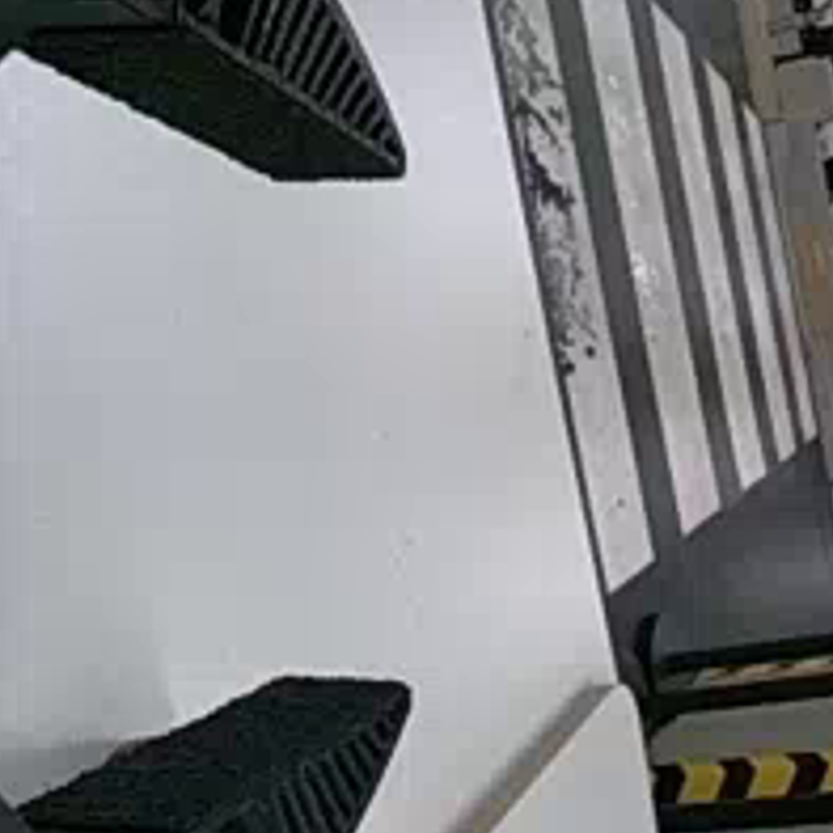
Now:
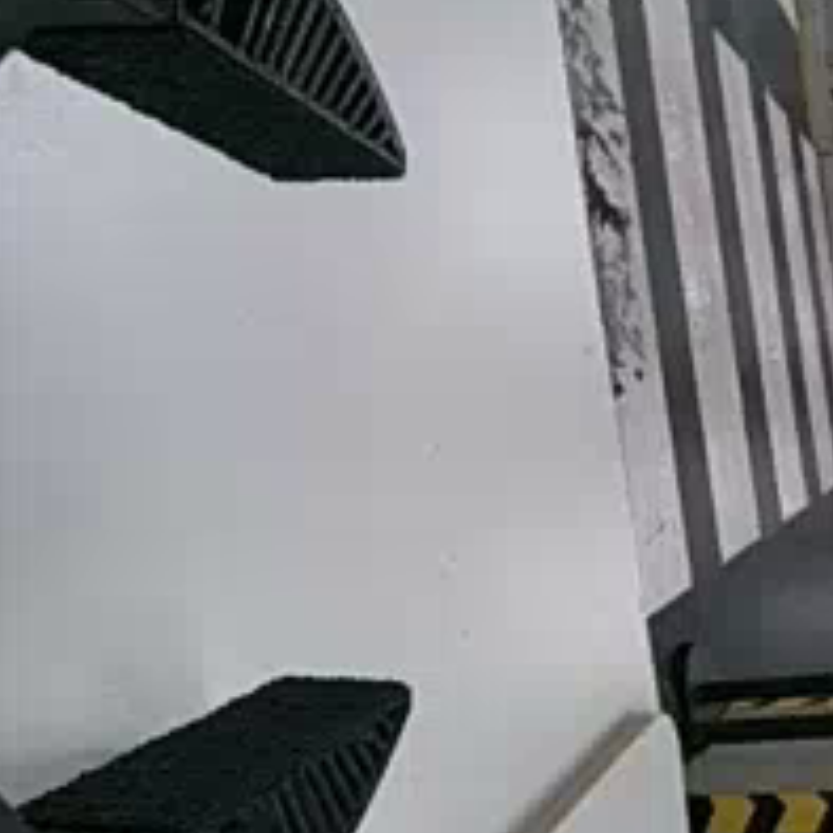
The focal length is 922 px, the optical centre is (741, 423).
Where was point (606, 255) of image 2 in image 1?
[551, 235]
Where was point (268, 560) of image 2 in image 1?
[223, 559]
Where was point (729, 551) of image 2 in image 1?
[690, 524]
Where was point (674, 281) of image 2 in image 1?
[622, 261]
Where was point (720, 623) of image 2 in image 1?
[685, 594]
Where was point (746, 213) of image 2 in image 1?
[691, 185]
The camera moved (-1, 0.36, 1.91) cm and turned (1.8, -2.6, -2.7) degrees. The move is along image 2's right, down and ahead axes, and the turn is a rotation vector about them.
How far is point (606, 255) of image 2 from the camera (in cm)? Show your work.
Same point in image 1: (551, 235)
Lens distortion: small
Corrected for the turn = (551, 235) rotated by (-1.8, 2.6, 2.7) degrees = (603, 259)
Disparity in y = 259 - 255 = 4 px, too small to triangulate
Depth ≈ 258.1 cm
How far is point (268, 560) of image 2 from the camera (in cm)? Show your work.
Same point in image 1: (223, 559)
Lens distortion: small
Corrected for the turn = (223, 559) rotated by (-1.8, 2.6, 2.7) degrees = (268, 562)
Disparity in y = 562 - 560 = 2 px, too small to triangulate
Depth ≈ 33.1 cm
